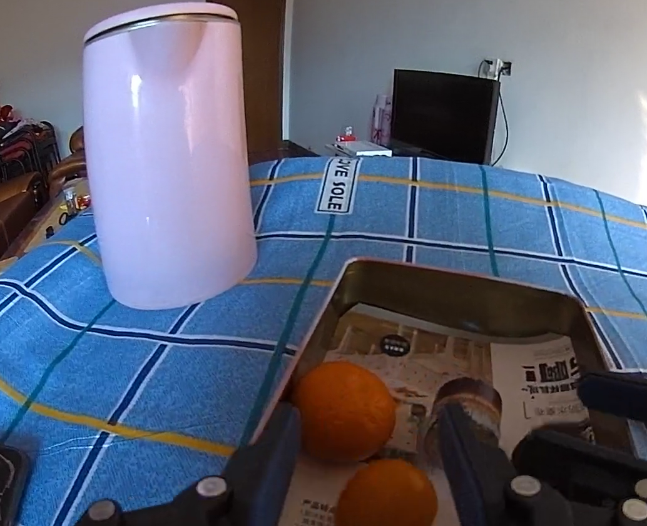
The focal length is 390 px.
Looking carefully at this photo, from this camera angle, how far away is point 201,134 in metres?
0.241

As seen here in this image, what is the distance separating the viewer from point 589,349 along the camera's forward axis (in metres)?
0.167

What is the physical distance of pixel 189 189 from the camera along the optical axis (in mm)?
249

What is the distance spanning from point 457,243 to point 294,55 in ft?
13.619

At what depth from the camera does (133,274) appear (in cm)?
25.9

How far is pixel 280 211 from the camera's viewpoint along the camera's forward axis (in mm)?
388

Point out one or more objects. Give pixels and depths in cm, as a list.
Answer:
- blue checked cloth (66,358): 21.5 cm

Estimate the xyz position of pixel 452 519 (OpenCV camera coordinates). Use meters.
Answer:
(0.051, 0.105, 0.125)

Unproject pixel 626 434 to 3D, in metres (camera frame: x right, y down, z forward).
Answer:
(0.127, 0.069, 0.111)

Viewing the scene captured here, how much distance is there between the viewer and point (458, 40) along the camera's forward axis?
1669 mm

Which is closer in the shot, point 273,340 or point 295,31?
point 273,340

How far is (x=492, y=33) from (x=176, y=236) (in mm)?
1838

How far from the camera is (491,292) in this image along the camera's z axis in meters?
0.217

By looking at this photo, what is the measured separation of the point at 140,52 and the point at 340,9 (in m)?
3.219

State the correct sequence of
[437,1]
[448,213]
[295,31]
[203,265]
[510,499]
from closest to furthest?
[510,499]
[203,265]
[448,213]
[437,1]
[295,31]

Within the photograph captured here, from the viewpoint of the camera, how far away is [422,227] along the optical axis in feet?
1.182

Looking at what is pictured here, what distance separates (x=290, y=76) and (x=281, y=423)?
14.614 ft

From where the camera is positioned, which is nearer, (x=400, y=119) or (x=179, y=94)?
(x=179, y=94)
